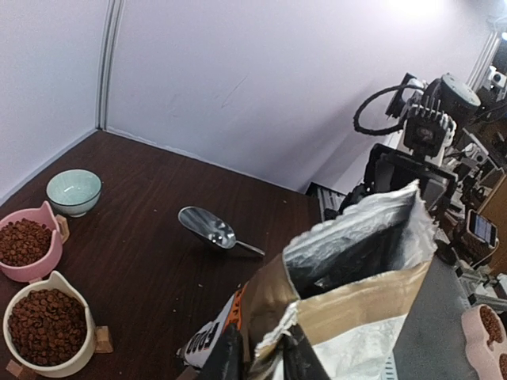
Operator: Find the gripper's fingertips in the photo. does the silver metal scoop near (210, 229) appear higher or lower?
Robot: Higher
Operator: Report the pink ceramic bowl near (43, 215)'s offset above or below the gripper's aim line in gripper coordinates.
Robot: 8.2 centimeters down
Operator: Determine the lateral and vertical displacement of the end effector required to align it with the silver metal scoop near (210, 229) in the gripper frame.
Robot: 9.5 centimeters to the left and 15.9 centimeters down
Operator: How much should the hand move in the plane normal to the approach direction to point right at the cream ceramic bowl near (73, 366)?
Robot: 21.8 centimeters to the left and 17.8 centimeters down
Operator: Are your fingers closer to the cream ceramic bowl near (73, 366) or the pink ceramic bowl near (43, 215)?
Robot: The cream ceramic bowl
